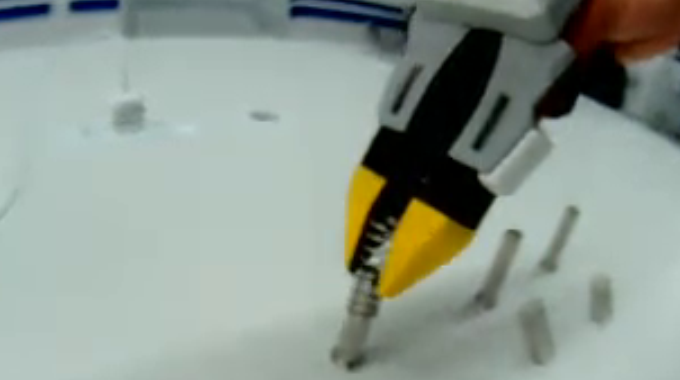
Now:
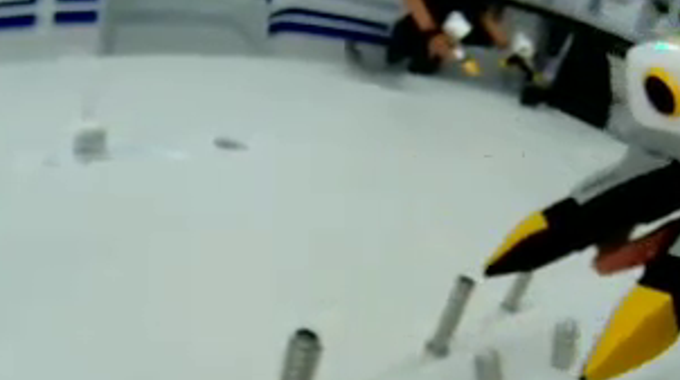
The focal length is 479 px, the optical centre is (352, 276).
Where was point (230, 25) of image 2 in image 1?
[248, 10]
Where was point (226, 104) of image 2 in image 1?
[253, 81]
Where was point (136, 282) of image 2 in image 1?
[181, 242]
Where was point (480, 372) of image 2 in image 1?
[526, 323]
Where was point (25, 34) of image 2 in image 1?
[41, 23]
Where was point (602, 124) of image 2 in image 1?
[619, 105]
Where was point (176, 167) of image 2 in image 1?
[211, 138]
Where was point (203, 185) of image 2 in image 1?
[240, 154]
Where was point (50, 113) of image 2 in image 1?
[78, 91]
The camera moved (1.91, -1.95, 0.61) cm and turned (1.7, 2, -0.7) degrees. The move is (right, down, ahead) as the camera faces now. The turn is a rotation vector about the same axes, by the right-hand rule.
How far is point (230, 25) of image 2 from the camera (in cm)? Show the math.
In image 1: (248, 10)
Lens distortion: too large to triangulate
Estimated depth ~ 101.1 cm
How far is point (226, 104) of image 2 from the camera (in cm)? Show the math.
In image 1: (253, 81)
Lens distortion: too large to triangulate
Estimated depth ~ 67.1 cm
